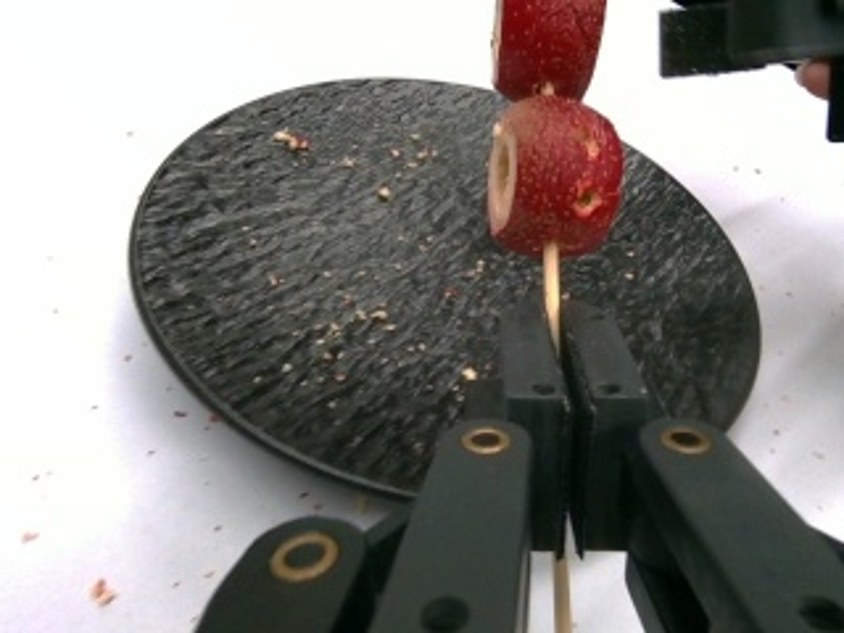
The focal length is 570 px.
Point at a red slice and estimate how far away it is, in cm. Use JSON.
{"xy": [557, 159], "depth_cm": 8.7}
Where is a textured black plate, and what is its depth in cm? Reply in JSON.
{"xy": [323, 294], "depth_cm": 17.9}
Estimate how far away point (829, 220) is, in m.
0.306
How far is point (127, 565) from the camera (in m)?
0.127
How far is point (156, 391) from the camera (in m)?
0.157
